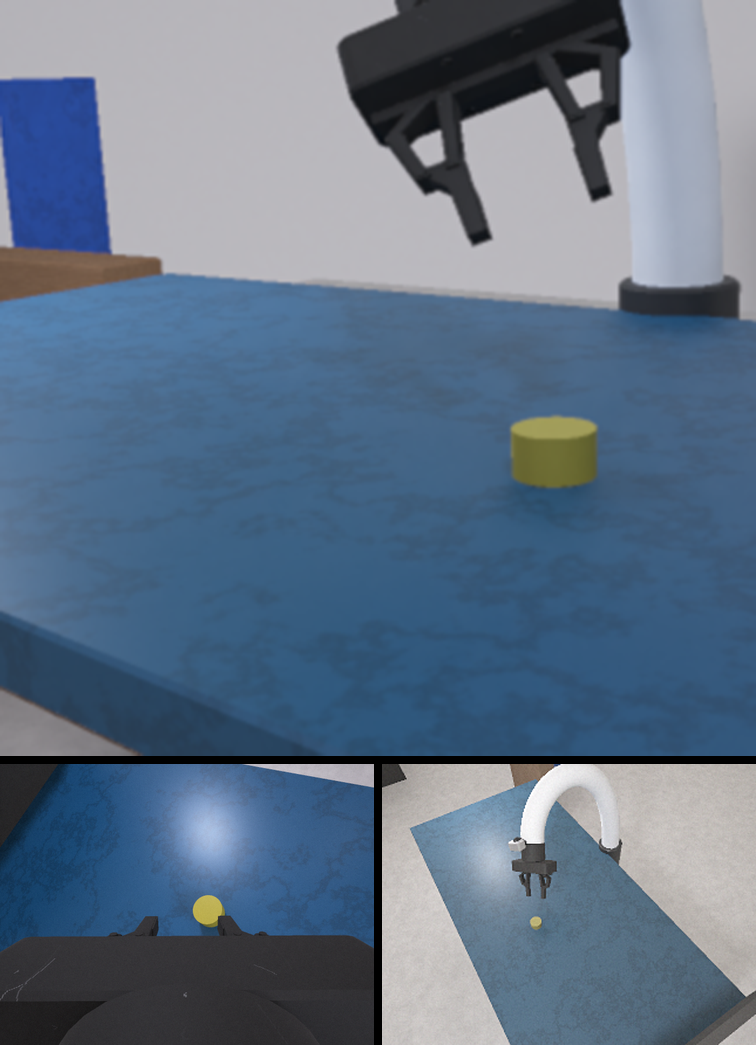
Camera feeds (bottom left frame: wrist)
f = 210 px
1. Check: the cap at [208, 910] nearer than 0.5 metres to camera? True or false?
true
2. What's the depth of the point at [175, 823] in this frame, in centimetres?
approx. 33.4 centimetres
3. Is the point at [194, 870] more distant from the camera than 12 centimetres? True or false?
true
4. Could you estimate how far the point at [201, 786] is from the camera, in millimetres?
approx. 337 millimetres
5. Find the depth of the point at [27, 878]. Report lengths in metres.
approx. 0.419 metres
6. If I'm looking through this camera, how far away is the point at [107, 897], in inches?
approx. 13.3 inches
